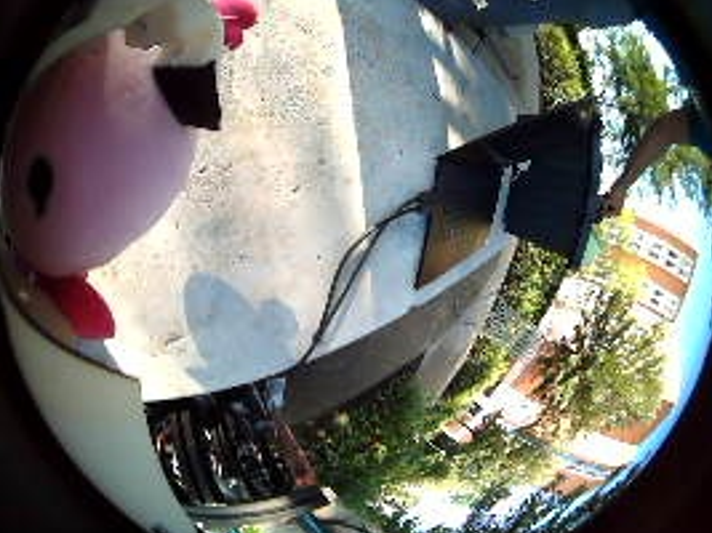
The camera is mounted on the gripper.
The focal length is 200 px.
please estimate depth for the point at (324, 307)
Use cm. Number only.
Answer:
27.6
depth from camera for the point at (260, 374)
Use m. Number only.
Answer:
0.271
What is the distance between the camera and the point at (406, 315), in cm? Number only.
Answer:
154.4
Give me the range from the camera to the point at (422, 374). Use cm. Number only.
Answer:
261.6
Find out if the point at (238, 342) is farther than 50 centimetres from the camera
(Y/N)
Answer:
N
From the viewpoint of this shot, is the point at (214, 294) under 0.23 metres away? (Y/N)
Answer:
Y
